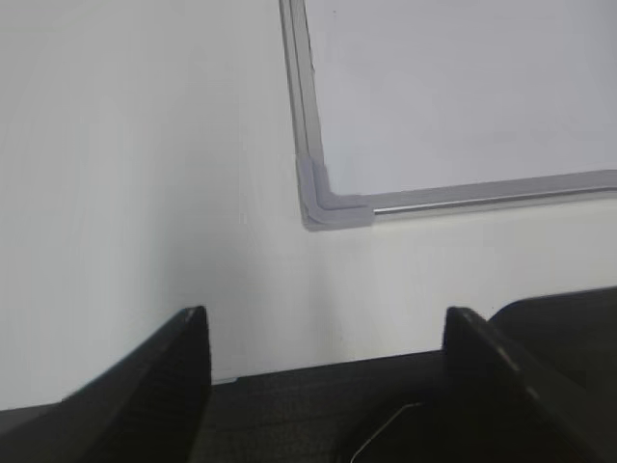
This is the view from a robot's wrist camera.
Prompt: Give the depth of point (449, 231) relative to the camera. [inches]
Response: Roughly 13.0 in from the viewpoint.

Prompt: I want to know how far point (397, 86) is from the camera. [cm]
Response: Around 36.1 cm.

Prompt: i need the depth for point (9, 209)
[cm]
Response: It's 33.5 cm away.

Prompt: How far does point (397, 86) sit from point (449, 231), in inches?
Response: They're about 4.6 in apart.

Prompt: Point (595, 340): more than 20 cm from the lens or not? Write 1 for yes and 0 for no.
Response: 1

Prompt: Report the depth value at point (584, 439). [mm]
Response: Maybe 66 mm.

